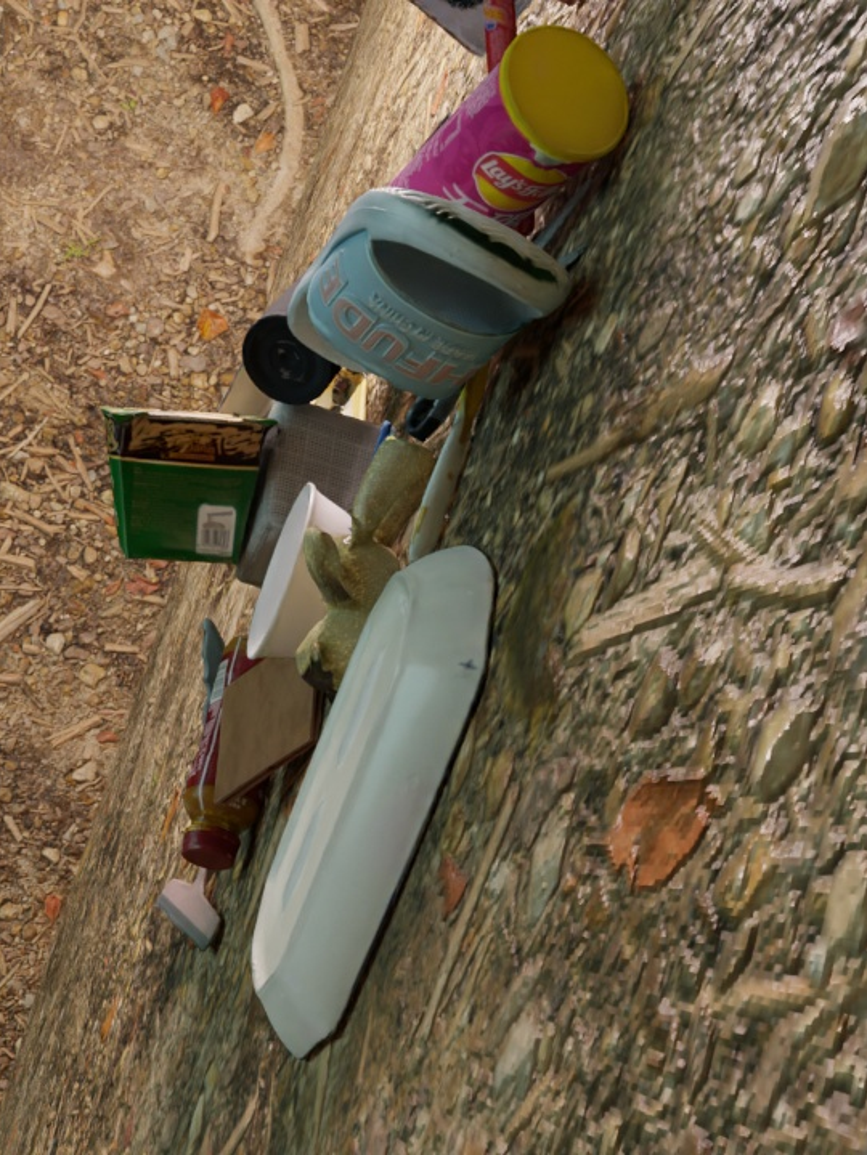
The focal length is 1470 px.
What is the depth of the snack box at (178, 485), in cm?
103.6
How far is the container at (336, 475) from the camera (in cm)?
105.1
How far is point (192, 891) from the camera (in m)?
1.170
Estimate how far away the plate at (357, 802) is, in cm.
73.0
